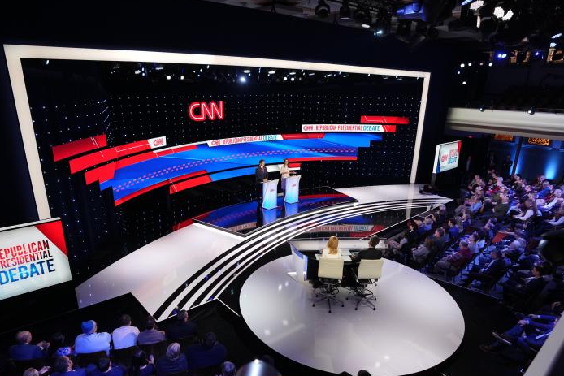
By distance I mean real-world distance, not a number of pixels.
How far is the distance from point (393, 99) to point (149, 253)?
9785 mm

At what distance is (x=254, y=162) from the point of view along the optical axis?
11.3 meters

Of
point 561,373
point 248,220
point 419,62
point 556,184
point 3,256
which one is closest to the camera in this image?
point 561,373

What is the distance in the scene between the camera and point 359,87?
1228cm

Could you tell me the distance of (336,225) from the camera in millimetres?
9317

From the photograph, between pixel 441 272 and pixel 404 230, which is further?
pixel 404 230

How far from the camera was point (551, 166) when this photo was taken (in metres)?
16.2

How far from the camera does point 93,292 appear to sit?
5.80 m

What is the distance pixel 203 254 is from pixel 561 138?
12175mm

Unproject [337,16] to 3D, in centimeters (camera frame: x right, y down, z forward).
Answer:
(143, -441, 975)

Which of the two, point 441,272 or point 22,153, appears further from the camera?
point 441,272

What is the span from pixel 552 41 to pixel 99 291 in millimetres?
10995

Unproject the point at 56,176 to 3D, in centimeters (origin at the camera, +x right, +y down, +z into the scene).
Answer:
(-366, -17, 573)

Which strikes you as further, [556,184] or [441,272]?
[556,184]

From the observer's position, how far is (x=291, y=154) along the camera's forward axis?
12.1 metres

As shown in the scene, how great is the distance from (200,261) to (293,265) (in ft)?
6.17

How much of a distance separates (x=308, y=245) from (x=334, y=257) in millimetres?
2445

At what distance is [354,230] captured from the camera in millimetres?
8941

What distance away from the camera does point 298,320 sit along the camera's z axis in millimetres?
5061

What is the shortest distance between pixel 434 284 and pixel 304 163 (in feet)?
22.8

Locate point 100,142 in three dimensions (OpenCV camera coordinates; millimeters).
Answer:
(-3500, -860, 6875)

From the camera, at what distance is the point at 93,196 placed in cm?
668

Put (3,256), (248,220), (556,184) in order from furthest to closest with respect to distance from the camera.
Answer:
(556,184) > (248,220) > (3,256)
